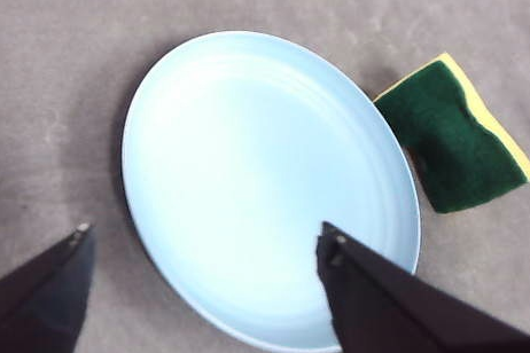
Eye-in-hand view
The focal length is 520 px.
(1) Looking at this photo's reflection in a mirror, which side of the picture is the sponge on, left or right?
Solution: Left
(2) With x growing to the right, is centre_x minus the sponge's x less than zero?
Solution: Yes
